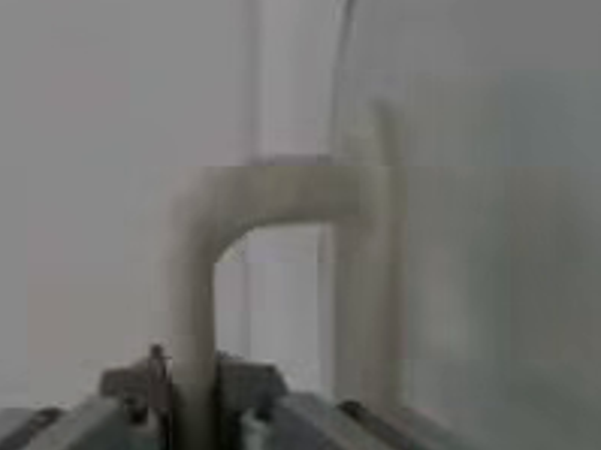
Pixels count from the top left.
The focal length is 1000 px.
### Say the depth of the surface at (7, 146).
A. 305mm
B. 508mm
B. 508mm

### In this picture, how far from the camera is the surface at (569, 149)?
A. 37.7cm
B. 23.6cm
B. 23.6cm

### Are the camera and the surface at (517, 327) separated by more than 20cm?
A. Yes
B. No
A. Yes

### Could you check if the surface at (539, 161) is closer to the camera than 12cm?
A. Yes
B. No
B. No

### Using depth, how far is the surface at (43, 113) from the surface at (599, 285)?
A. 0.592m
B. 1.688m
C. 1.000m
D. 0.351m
D. 0.351m

